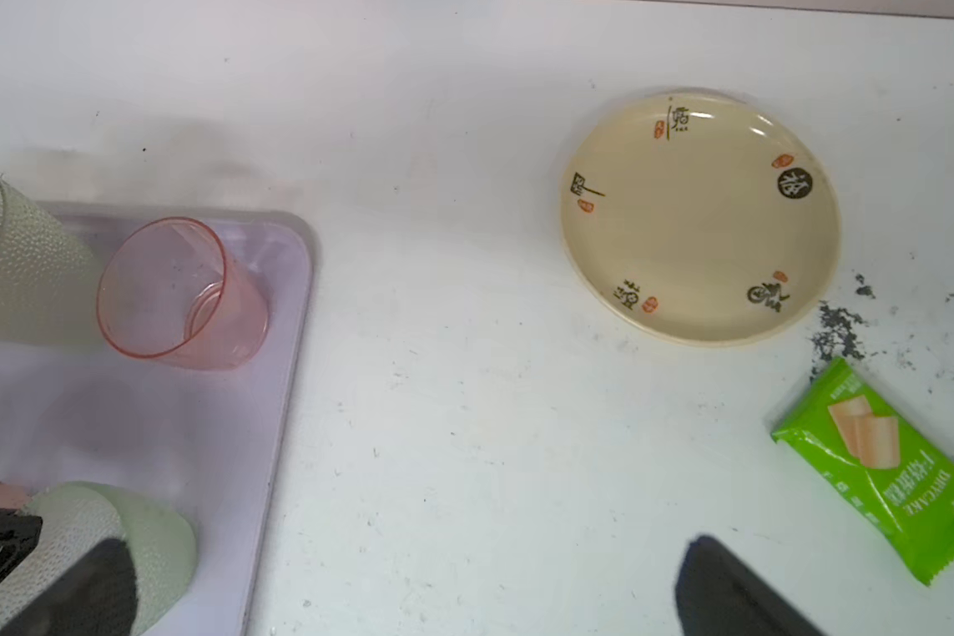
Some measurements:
approach-axis distance from the jaw tips to the cream round plate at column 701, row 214: 24.6 cm.
the cream round plate offset from gripper (L/R): Right 18.0 cm.
sideways offset of the green snack packet from fingertips: Right 22.6 cm.
